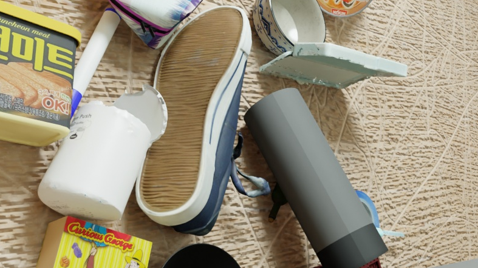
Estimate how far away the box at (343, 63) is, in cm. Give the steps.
Edges: (277, 56), (404, 77)
Actual size ~ 18.8 cm
Size in the image = sqrt((404 - 277)**2 + (77 - 56)**2) = 129 px
Focal length ~ 560 px
Distance from the camera = focal length * actual size / size in the image = 560 * 18.8 / 129 = 81.6 cm
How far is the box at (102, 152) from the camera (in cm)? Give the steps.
Edges: (145, 85), (79, 217)
Actual size ~ 14.6 cm
Size in the image = sqrt((145 - 79)**2 + (217 - 85)**2) = 148 px
Distance from the camera = focal length * actual size / size in the image = 560 * 14.6 / 148 = 55.2 cm
